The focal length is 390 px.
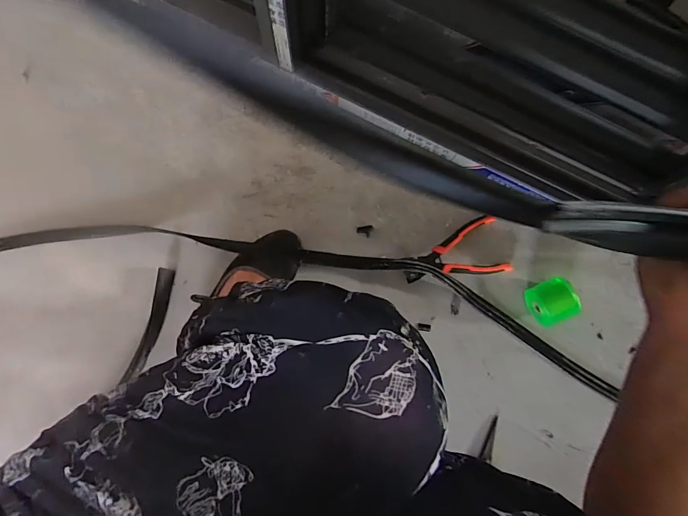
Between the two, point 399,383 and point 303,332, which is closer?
point 399,383

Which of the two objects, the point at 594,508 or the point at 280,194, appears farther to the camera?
the point at 280,194

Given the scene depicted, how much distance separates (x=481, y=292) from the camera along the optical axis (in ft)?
2.05

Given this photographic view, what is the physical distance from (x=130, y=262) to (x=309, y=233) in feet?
0.97

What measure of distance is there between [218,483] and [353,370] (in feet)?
0.32

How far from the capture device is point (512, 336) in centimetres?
62.0

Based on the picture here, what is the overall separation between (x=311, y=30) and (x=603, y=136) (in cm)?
45.3

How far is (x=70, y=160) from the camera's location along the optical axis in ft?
2.20

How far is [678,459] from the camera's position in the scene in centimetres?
28.0

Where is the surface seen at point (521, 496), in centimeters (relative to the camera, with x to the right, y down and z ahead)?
(12.5, 16.8, 27.6)

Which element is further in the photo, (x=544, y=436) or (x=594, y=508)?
(x=544, y=436)

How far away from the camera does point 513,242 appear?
62.5 centimetres

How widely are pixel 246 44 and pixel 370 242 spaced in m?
0.37

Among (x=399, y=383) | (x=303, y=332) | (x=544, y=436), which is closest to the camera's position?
(x=399, y=383)

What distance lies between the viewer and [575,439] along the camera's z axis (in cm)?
60.6

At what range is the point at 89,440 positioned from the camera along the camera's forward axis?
0.29 metres

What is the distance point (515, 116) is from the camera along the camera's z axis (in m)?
0.63

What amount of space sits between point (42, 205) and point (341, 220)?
509 millimetres

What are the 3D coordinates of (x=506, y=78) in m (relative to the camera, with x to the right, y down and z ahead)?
(0.258, -0.285, 0.622)

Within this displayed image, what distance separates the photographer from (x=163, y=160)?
657 millimetres

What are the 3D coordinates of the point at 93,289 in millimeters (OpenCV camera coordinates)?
(-414, 52, 649)

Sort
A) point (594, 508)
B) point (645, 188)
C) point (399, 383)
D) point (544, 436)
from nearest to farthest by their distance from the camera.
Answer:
point (399, 383)
point (594, 508)
point (645, 188)
point (544, 436)

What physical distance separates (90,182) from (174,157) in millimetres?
150
